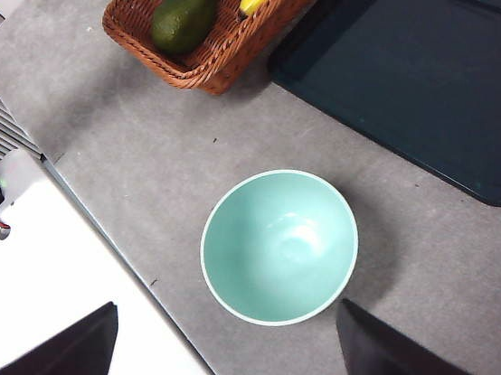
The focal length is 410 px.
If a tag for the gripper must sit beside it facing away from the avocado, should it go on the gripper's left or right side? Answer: right
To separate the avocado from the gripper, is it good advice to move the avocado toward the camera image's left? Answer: yes
